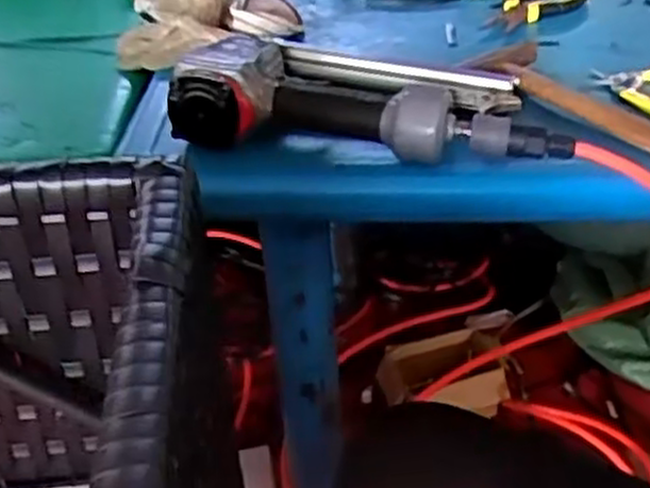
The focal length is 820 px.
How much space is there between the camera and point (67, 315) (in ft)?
1.288

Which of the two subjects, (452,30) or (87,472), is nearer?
(87,472)

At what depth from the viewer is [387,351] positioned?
1032mm

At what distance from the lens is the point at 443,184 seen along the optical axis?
573 millimetres

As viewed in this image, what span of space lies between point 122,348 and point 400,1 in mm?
577

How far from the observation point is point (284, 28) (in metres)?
0.793

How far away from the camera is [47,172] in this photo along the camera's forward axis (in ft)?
1.095

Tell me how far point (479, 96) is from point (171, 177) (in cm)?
36.2

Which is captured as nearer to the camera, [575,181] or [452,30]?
[575,181]

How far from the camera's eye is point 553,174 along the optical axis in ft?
1.871

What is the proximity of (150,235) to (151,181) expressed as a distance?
3.9 cm

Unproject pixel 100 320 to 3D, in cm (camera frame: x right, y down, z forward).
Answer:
(-10.4, 3.5, 39.5)

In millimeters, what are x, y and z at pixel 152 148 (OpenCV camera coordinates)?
(-127, -72, 622)

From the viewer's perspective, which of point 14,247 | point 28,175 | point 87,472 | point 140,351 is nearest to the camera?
point 28,175

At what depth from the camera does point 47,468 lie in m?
0.456

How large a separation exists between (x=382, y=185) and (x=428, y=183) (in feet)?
0.106

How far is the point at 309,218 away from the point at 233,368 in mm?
562

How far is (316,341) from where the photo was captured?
740 millimetres

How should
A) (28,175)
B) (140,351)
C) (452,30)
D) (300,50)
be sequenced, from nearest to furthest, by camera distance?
(28,175) → (140,351) → (300,50) → (452,30)

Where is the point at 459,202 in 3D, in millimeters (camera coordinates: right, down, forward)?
(96, -30, 578)

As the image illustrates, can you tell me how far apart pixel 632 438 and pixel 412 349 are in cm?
29.2

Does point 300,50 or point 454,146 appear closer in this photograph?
point 454,146

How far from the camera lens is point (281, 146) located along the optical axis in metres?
0.598
